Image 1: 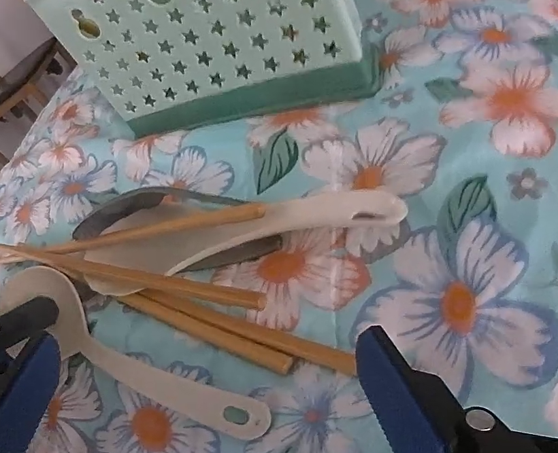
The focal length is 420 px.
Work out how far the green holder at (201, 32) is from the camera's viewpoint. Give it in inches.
8.5
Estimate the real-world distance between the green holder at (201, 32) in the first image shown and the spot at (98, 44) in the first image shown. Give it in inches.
2.9
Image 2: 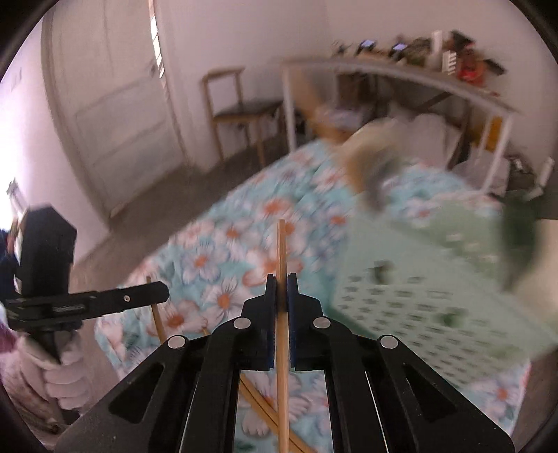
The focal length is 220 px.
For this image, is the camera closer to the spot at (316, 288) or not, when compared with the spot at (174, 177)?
Yep.
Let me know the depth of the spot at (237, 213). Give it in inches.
13.1
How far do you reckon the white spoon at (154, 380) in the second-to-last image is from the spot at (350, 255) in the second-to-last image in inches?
3.8
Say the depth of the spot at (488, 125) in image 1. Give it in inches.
6.8
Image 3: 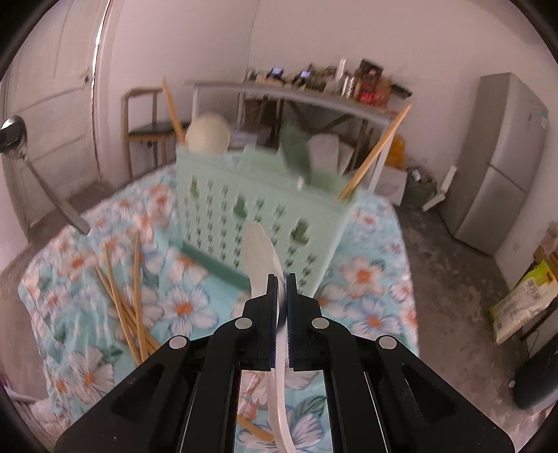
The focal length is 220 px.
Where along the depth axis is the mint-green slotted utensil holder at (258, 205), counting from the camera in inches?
6.7
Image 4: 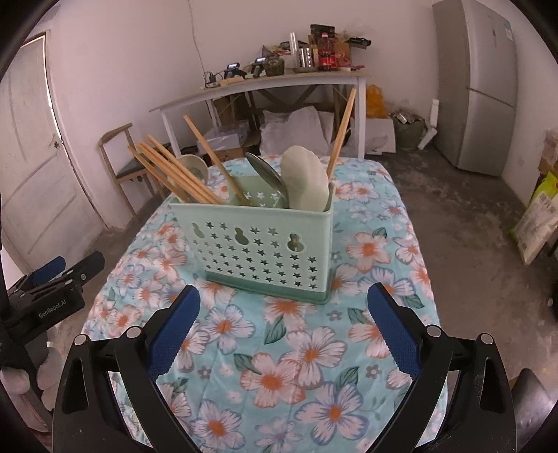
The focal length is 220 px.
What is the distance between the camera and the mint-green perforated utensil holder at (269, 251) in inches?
8.7
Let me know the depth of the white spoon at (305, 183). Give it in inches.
7.8
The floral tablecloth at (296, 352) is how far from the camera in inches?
8.3
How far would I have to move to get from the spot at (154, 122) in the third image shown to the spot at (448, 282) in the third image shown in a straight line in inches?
88.9
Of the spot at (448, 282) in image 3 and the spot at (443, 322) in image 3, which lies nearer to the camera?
spot at (443, 322) in image 3
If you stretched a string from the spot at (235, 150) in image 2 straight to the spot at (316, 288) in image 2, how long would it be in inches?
62.3
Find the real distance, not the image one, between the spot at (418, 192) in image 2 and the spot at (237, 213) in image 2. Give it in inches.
12.0
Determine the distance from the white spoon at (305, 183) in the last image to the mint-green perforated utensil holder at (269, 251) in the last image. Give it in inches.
3.1
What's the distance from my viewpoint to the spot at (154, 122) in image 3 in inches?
48.1
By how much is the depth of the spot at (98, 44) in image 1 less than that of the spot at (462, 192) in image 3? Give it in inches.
45.5
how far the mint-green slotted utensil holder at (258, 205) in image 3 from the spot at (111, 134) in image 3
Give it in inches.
61.4
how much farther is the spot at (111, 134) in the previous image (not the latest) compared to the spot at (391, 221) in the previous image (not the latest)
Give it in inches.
23.5
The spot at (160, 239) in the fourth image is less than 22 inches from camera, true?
Yep.
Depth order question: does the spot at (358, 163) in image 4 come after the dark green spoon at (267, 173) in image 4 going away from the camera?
Yep.
